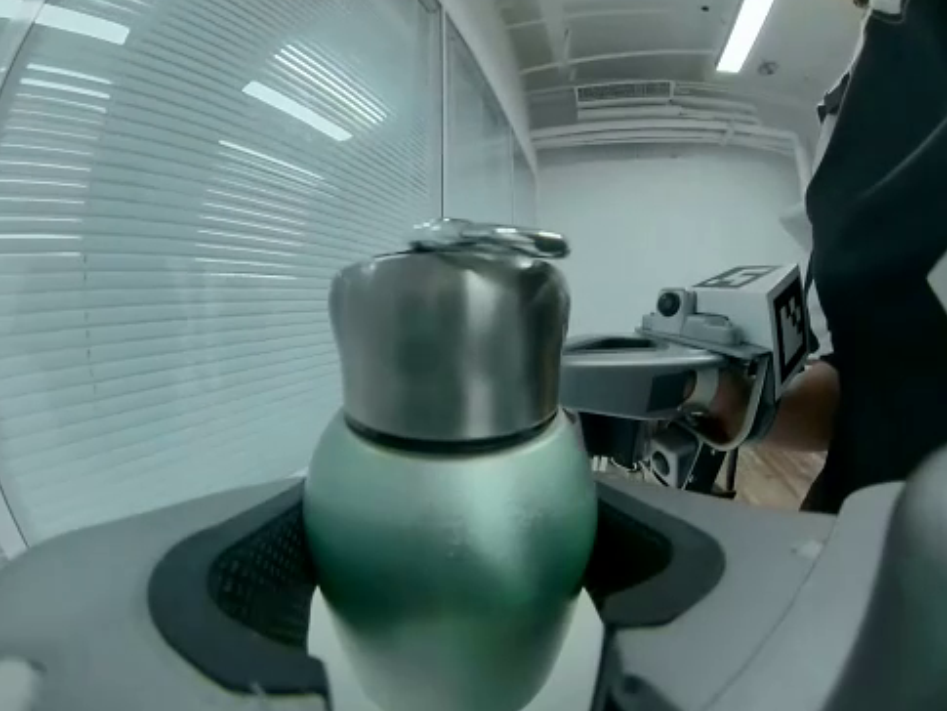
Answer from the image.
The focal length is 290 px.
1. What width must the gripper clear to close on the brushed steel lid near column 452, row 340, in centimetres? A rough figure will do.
6 centimetres
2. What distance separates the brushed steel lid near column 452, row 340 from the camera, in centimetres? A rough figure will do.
7 centimetres
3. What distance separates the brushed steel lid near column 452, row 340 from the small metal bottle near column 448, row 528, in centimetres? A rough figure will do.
5 centimetres
